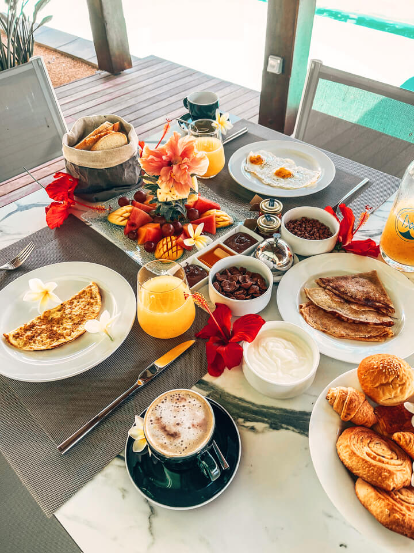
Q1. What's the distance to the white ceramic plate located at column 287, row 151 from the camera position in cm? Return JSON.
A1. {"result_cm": 119.0}

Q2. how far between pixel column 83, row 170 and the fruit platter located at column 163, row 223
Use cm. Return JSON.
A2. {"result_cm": 19.6}

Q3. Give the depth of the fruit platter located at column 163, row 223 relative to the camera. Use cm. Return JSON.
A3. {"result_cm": 97.2}

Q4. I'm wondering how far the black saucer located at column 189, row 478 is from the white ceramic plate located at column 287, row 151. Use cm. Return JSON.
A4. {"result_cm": 76.1}

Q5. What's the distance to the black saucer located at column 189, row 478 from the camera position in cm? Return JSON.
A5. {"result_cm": 69.2}

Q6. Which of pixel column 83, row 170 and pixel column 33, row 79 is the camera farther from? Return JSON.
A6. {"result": "pixel column 33, row 79"}

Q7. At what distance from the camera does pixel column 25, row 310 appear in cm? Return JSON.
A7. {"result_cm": 86.5}

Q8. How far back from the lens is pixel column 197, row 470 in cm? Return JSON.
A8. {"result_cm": 69.9}

